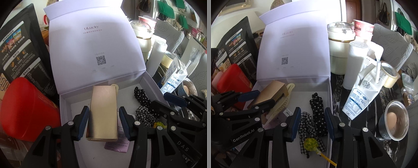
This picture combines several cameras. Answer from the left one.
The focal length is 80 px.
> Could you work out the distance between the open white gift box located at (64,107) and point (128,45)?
0.206 m
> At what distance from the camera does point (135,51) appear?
0.170 m
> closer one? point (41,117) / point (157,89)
Point (41,117)
